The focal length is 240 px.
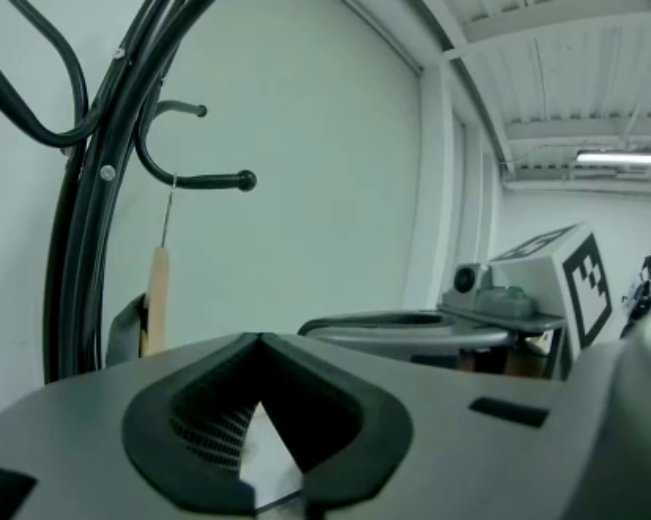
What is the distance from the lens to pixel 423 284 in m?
1.582

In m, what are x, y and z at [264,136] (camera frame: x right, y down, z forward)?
(-0.192, -0.418, 0.713)

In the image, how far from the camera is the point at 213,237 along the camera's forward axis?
65.8 cm

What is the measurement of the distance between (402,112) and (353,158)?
25.29 inches

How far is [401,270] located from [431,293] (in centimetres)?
25.8

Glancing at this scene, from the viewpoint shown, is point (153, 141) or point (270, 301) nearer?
point (153, 141)

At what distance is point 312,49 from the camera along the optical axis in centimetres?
79.1

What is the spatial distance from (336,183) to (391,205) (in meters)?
0.487

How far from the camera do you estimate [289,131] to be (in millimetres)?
784

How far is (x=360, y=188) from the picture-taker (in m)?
1.129

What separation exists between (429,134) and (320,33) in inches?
40.29

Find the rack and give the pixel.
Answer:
(90, 218)

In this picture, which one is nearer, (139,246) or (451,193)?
(139,246)

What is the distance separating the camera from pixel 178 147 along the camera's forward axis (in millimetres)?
525

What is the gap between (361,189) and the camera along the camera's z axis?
1.137m

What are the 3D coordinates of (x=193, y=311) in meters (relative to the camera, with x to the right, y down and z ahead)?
(-0.396, 0.171, 0.655)

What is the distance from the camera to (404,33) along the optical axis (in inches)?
45.48

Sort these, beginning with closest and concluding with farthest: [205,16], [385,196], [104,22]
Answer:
[104,22] < [205,16] < [385,196]
